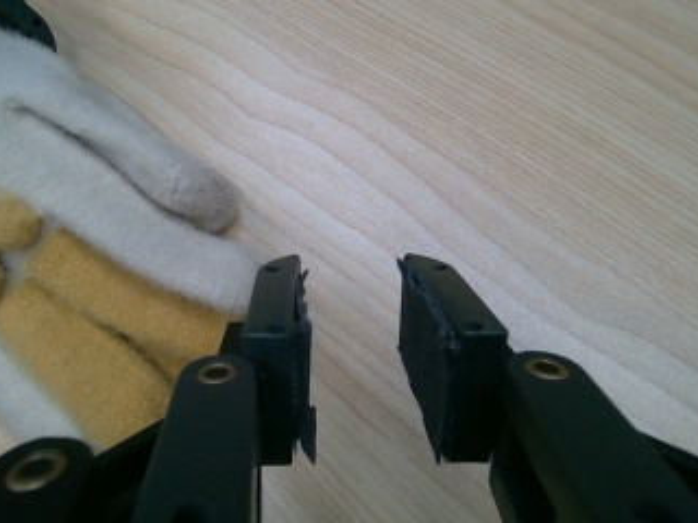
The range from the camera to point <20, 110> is 12.8 cm.
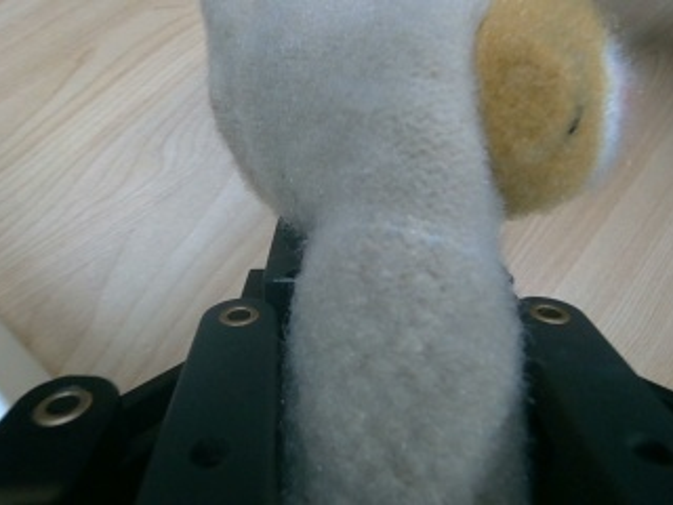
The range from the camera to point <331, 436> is 6.3 cm.
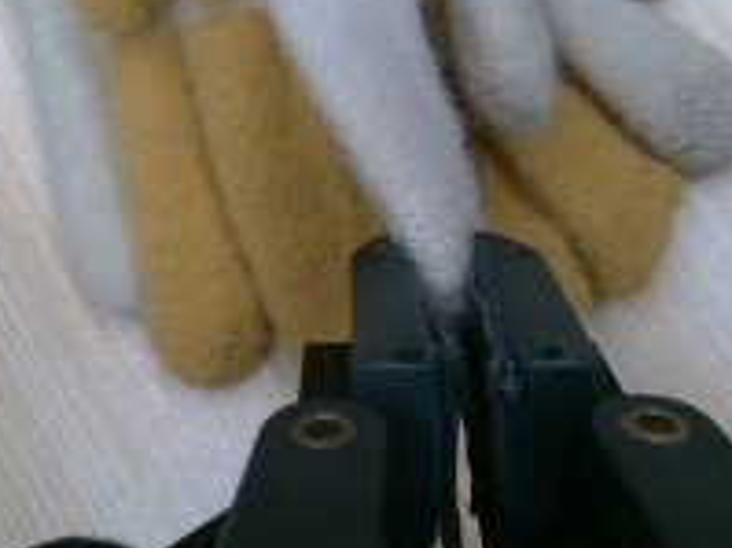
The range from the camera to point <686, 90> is 14.0 cm.
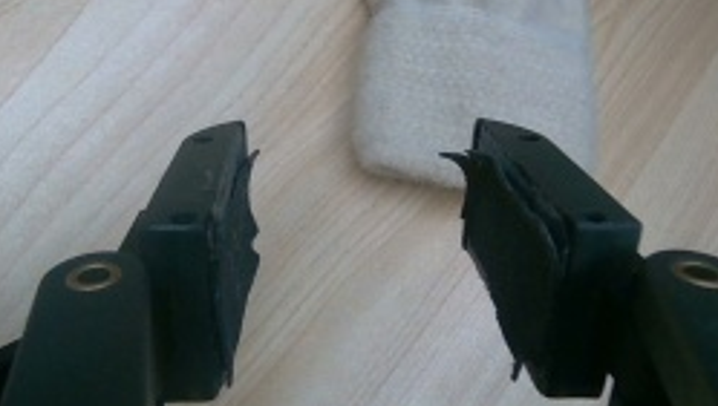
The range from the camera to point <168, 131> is 17.5 cm.
